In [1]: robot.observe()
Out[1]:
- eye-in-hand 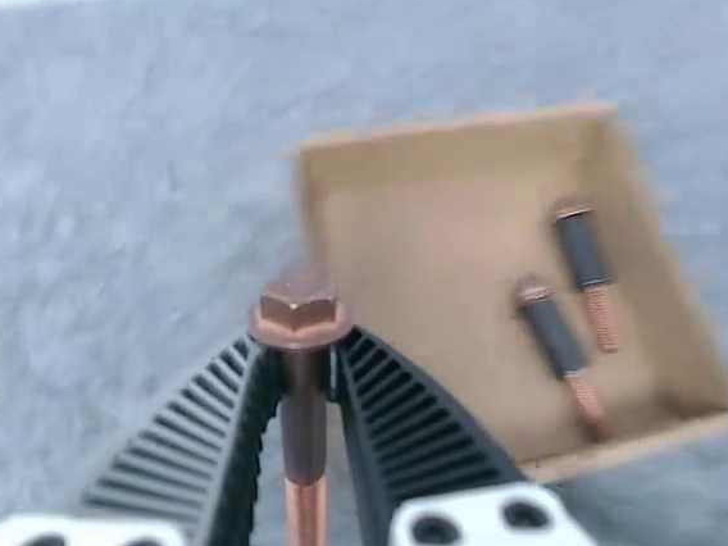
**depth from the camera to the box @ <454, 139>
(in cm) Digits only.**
26.3

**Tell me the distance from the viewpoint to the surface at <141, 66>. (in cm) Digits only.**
30.6

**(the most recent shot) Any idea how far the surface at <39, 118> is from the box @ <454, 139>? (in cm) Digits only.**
20.7

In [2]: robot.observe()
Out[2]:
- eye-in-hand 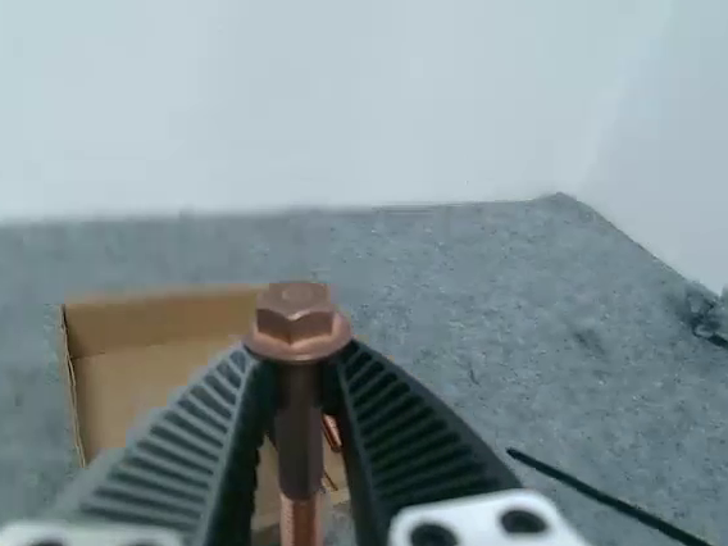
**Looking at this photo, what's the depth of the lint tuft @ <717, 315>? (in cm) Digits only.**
54.9

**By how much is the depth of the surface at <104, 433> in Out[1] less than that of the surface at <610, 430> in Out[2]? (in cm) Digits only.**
18.0

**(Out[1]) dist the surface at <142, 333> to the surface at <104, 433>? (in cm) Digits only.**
4.3

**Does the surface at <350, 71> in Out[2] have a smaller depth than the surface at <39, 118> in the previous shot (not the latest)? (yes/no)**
no

